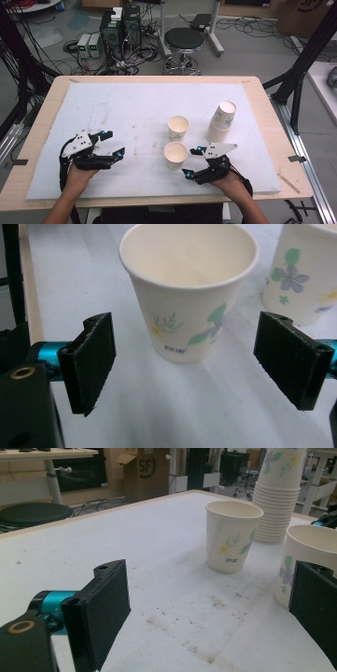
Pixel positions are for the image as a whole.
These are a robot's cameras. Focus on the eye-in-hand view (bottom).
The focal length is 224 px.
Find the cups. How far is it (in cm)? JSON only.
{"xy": [232, 536], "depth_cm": 26.6}
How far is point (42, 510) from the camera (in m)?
1.058
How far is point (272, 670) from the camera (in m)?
0.178
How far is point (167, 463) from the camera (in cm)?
246.6
